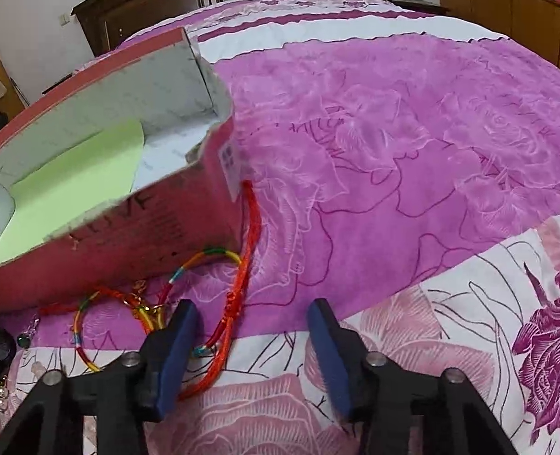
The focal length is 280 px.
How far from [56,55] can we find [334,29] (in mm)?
2089

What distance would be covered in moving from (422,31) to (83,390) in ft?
2.15

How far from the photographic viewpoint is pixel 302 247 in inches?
4.84

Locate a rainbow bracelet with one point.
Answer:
(205, 255)

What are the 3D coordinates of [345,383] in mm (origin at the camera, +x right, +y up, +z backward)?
(19, -43, -69)

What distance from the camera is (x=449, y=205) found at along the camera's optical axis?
12.4 centimetres

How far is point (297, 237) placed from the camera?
12.6 centimetres

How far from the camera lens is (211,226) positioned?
0.378 feet

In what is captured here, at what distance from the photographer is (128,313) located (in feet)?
0.38

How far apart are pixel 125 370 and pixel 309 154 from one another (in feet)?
0.46

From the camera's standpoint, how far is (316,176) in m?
0.15

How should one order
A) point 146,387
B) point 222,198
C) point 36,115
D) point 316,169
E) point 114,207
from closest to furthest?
point 146,387, point 114,207, point 222,198, point 316,169, point 36,115

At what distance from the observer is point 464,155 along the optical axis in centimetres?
14.7

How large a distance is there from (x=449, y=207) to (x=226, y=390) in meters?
0.13

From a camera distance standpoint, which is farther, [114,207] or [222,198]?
[222,198]

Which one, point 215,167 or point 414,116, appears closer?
point 215,167

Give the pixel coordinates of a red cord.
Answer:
(256, 220)

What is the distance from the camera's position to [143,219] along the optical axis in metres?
0.10

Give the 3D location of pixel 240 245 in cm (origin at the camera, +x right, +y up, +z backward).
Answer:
(-1.8, -0.8, -12.7)
